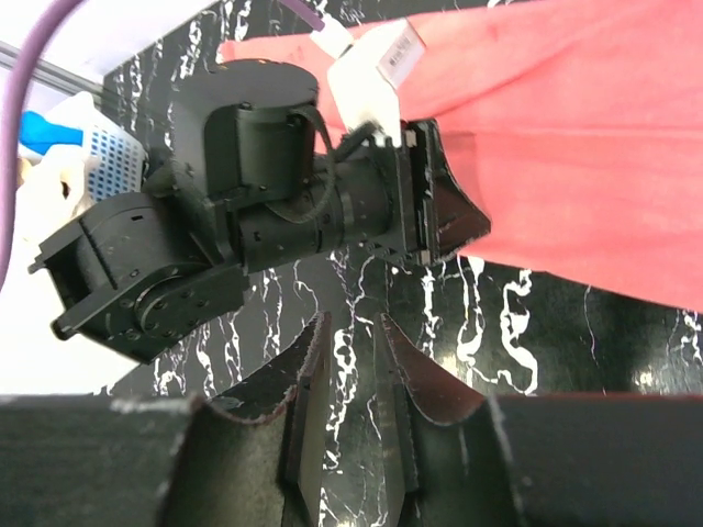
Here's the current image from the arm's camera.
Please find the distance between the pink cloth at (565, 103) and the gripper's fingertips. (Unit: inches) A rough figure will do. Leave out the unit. 12
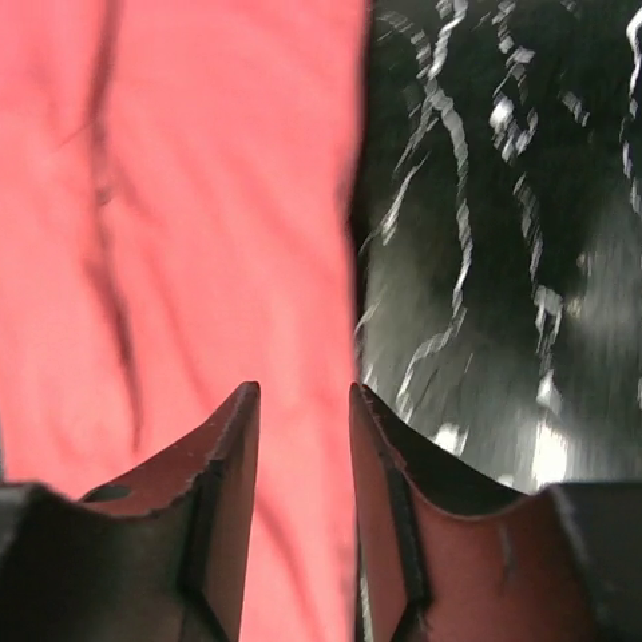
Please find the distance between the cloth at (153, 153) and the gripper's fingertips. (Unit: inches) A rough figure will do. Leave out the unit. 6
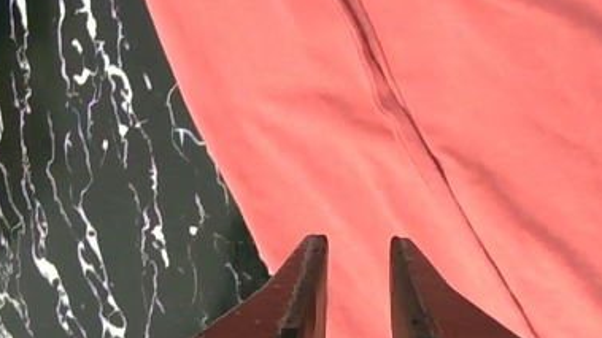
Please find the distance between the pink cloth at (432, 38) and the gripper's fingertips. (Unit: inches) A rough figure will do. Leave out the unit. 6
